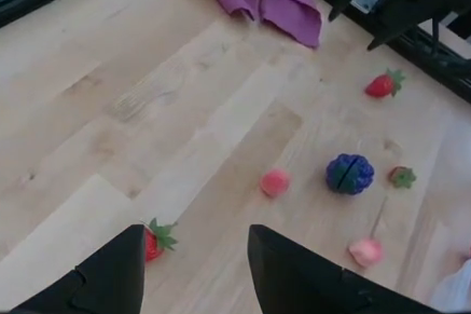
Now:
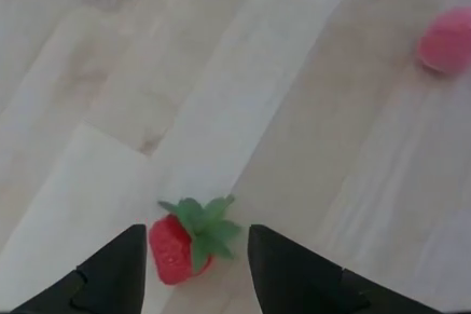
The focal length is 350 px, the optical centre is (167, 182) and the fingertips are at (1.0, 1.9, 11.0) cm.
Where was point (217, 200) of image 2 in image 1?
[167, 225]
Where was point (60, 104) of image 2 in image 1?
[85, 160]
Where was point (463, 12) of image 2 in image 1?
[278, 172]
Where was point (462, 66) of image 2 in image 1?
[277, 194]
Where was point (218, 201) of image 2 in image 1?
[167, 225]
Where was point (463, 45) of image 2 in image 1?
[277, 185]
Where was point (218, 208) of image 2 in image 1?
[167, 228]
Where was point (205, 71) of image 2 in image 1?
[167, 164]
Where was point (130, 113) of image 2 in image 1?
[125, 175]
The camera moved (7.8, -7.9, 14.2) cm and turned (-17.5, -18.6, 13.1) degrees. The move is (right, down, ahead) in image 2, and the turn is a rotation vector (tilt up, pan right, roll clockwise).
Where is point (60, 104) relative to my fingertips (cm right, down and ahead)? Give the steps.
In image 1: (85, 160)
Lens distortion: small
With the camera's turn undone = (85, 160) rotated by (17.5, 18.6, -13.1) degrees = (183, 56)
Disparity in x = 183 - 60 = 123 px
Pixels from centre = 183 - 167 = 16 px
Depth = (focal length × move right - pixels from centre × move ahead) / disparity = (350 × 7.8 - 16 × 14.2) / 123 = (2730 - 227.2) / 123 = 2502.8 / 123 = 20.3 cm
Right of the camera = (x - centre x) × depth / focal length = (60 - 167) × 20.3 / 350 = -6.2 cm
Down from the camera = (y - centre y) × depth / focal length = (104 - 182) × 20.3 / 350 = -4.5 cm
Offset = (right, down, depth) - fingertips = (-6.2, -4.5, 20.3) - (1.0, 1.9, 11.0) = (-7.2, -6.4, 9.3) cm
If I closed now, would that point be between the fingertips? no
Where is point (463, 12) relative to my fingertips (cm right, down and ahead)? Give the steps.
In image 1: (278, 172)
Lens distortion: too large to triangulate
Depth by eye ≈ 16.3 cm
Right of the camera ≈ 14.0 cm
Down from the camera ≈ -8.0 cm
Offset = (right, down, depth) - fingertips = (14.0, -8.0, 16.3) - (1.0, 1.9, 11.0) = (13.0, -9.9, 5.3) cm
If I closed now, would that point be between the fingertips? no
